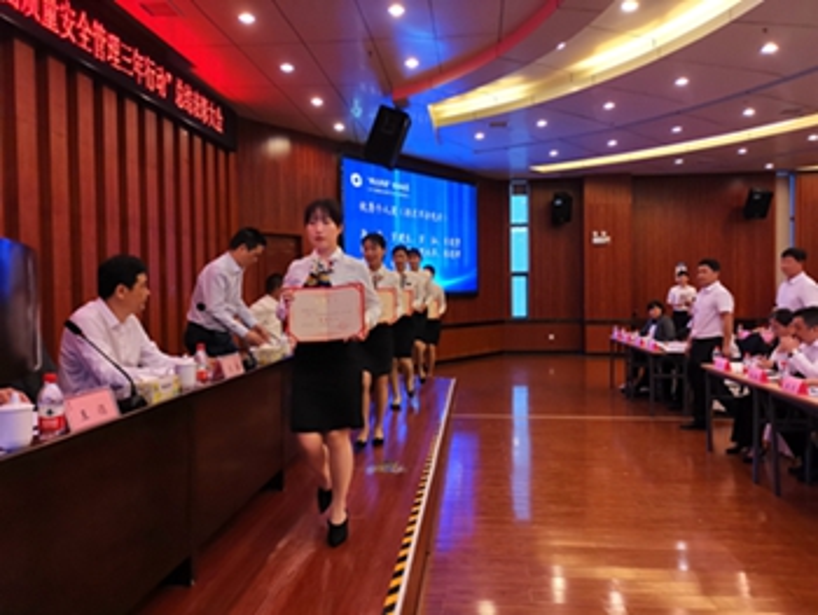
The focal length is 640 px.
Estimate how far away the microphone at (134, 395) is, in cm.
235.7
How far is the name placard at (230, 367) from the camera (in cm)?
317.0
